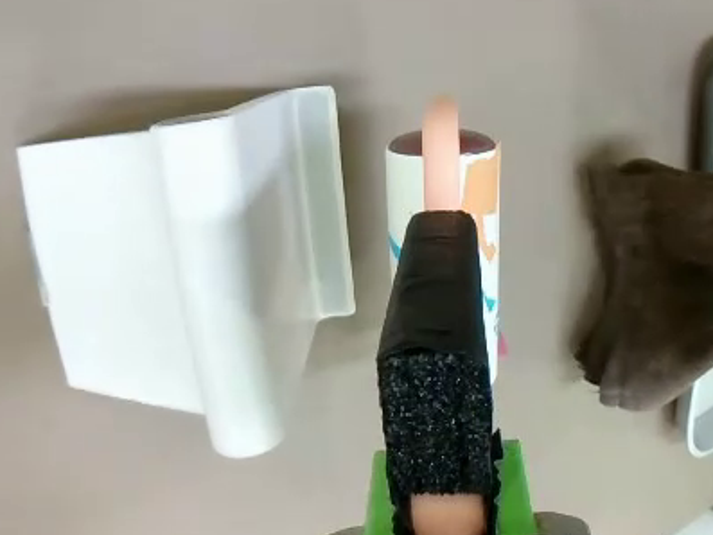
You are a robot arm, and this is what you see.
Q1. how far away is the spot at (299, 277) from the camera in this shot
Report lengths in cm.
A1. Around 26.4 cm.

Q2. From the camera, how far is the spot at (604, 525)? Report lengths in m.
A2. Around 0.503 m.

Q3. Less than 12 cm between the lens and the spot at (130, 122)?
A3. No.

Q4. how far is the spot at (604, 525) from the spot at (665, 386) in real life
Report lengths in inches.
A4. Around 8.3 in.

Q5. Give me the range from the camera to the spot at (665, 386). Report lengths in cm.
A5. Around 36.0 cm.

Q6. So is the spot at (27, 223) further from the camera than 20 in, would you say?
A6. No.

